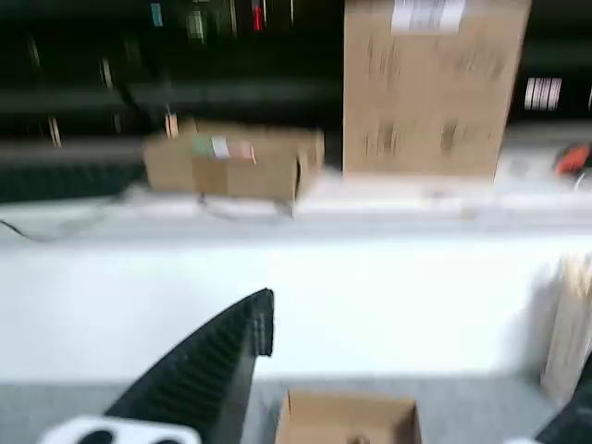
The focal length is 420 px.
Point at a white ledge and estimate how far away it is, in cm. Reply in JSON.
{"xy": [296, 305], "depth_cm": 55.5}
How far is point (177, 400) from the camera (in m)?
0.084
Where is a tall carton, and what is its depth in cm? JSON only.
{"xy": [430, 88], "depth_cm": 45.1}
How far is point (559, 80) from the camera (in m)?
0.558
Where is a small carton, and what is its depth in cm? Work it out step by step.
Position in the image: (231, 162)
Endpoints: (143, 152), (321, 167)
Span in the image = √((321 - 143)² + (167 - 152)²) = 179 px
Real span ≈ 20.2 cm
Distance = focal length × real span / span in the image = 420 × 20.2 / 179 = 47.4 cm
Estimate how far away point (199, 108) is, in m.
0.582
